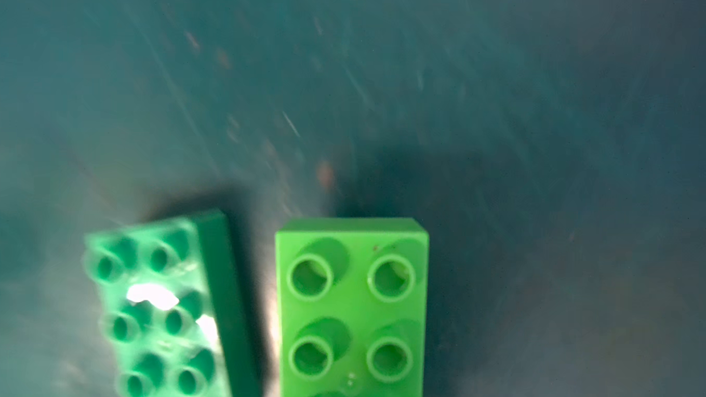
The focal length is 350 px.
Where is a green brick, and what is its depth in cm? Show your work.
Location: (351, 266)
Endpoints: (279, 369), (423, 369)
Span in pixels = 423 - 279 = 144 px
True span: about 3.2 cm
Distance from the camera = focal length * true span / span in pixels = 350 * 3.2 / 144 = 7.8 cm
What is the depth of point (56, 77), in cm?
11.2
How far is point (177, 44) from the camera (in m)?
0.105
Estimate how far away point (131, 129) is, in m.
0.112
